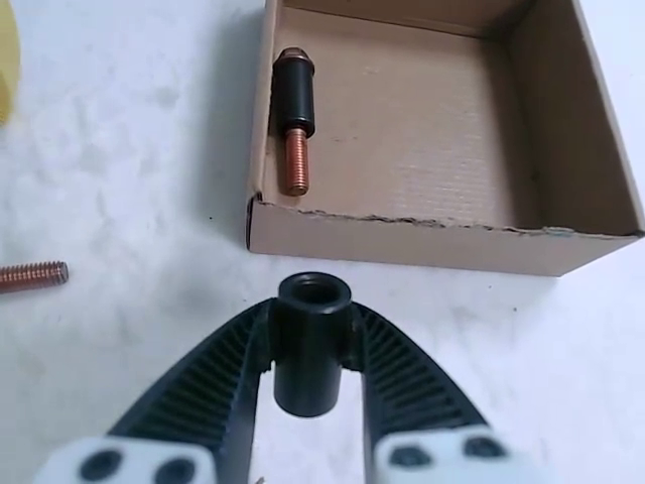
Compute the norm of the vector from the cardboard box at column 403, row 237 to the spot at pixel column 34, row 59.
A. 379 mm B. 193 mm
B. 193 mm
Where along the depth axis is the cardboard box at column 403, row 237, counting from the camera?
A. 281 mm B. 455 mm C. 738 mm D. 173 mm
D. 173 mm
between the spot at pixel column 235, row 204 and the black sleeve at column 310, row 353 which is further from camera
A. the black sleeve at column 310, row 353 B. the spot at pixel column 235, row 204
B. the spot at pixel column 235, row 204
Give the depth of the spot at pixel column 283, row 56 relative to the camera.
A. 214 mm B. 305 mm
A. 214 mm
